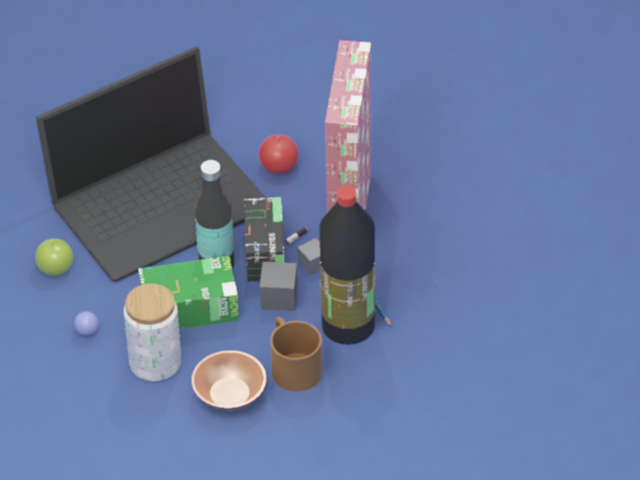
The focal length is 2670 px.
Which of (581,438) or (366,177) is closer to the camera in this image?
(581,438)

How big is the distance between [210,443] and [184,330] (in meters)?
0.243

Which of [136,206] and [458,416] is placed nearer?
[458,416]

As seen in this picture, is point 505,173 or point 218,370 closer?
point 218,370

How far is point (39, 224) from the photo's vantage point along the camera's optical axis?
4554 mm

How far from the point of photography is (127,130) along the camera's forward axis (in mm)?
4566

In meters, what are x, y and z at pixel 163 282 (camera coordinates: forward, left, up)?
(4.368, 0.256, -0.069)

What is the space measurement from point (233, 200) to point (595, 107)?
675mm

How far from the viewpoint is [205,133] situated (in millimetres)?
4672

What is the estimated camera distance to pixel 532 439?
13.834 feet

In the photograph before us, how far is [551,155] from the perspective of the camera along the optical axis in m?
4.647

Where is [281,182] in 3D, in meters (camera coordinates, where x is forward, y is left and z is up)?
(4.613, 0.066, 0.099)

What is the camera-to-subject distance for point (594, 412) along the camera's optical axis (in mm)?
4252

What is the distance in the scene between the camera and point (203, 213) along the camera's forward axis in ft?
14.313

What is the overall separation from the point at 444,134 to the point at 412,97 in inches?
4.28

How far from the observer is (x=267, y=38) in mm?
4864

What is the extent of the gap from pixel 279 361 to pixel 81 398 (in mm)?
326
